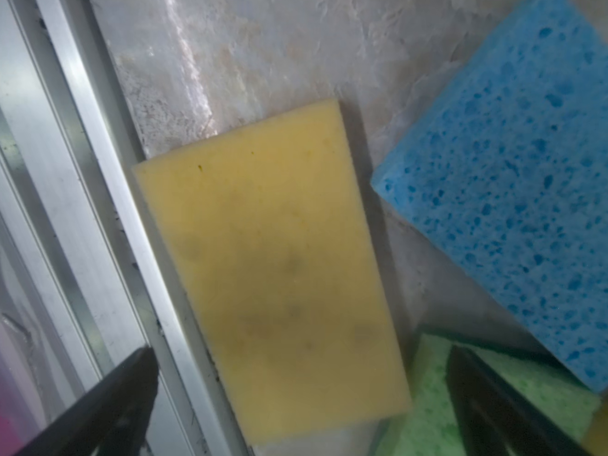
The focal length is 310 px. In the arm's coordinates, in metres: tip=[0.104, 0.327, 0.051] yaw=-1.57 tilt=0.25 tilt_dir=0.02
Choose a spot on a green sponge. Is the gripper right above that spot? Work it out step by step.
Green sponge: at (413, 424)
Spot straight below the gripper: (308, 314)
Offset right in the picture ≈ 0.045 m
Offset up in the picture ≈ -0.048 m
Picture right, in the arm's axes = (cos(yaw), sin(yaw)) = (cos(-1.57), sin(-1.57)) = (0.001, -1.000)
Picture up, in the arm's axes = (-sin(yaw), cos(yaw)) = (1.000, 0.001)
Move = offset right × picture right + offset up × picture up = 0.045 × (0.001, -1.000) + (-0.048) × (1.000, 0.001) = (-0.048, -0.045) m
Goal = tip + move = (0.104, 0.327) + (-0.048, -0.045) = (0.056, 0.282) m
Length of the move = √((-0.048)² + (-0.045)²) = 0.066 m
Lined up (within 0.02 m)? 0.066 ≥ 0.02, so no
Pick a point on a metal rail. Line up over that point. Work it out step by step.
Metal rail: at (99, 180)
Spot straight below the gripper: (308, 314)
Offset right in the picture ≈ -0.085 m
Offset up in the picture ≈ 0.045 m
Picture right, in the arm's axes = (cos(yaw), sin(yaw)) = (cos(-1.57), sin(-1.57)) = (0.001, -1.000)
Picture up, in the arm's axes = (-sin(yaw), cos(yaw)) = (1.000, 0.001)
Move = offset right × picture right + offset up × picture up = -0.085 × (0.001, -1.000) + 0.045 × (1.000, 0.001) = (0.045, 0.085) m
Goal = tip + move = (0.104, 0.327) + (0.045, 0.085) = (0.149, 0.412) m
Length of the move = √(0.045² + 0.085²) = 0.096 m
Lined up to begin with (within 0.02 m)? 0.096 ≥ 0.02, so no
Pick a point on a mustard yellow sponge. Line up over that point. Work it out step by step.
Mustard yellow sponge: at (271, 270)
Spot straight below the gripper: (308, 314)
Offset right in the picture ≈ -0.014 m
Offset up in the picture ≈ 0.017 m
Picture right, in the arm's axes = (cos(yaw), sin(yaw)) = (cos(-1.57), sin(-1.57)) = (0.001, -1.000)
Picture up, in the arm's axes = (-sin(yaw), cos(yaw)) = (1.000, 0.001)
Move = offset right × picture right + offset up × picture up = -0.014 × (0.001, -1.000) + 0.017 × (1.000, 0.001) = (0.017, 0.014) m
Goal = tip + move = (0.104, 0.327) + (0.017, 0.014) = (0.121, 0.341) m
Length of the move = √(0.017² + 0.014²) = 0.022 m
Lined up to begin with (within 0.02 m)? 0.022 ≥ 0.02, so no
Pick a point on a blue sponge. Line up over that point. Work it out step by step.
Blue sponge: at (554, 198)
Spot straight below the gripper: (308, 314)
Offset right in the picture ≈ 0.087 m
Offset up in the picture ≈ 0.044 m
Picture right, in the arm's axes = (cos(yaw), sin(yaw)) = (cos(-1.57), sin(-1.57)) = (0.001, -1.000)
Picture up, in the arm's axes = (-sin(yaw), cos(yaw)) = (1.000, 0.001)
Move = offset right × picture right + offset up × picture up = 0.087 × (0.001, -1.000) + 0.044 × (1.000, 0.001) = (0.044, -0.087) m
Goal = tip + move = (0.104, 0.327) + (0.044, -0.087) = (0.148, 0.240) m
Length of the move = √(0.044² + (-0.087)²) = 0.097 m
Lined up to begin with (within 0.02 m)? 0.097 ≥ 0.02, so no
